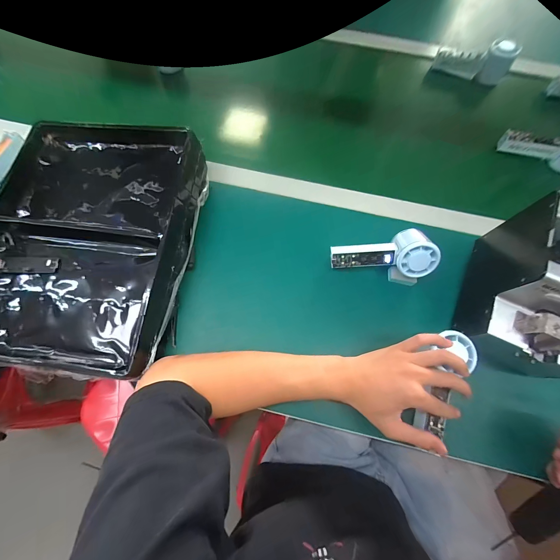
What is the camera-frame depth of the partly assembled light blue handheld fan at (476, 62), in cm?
56.2
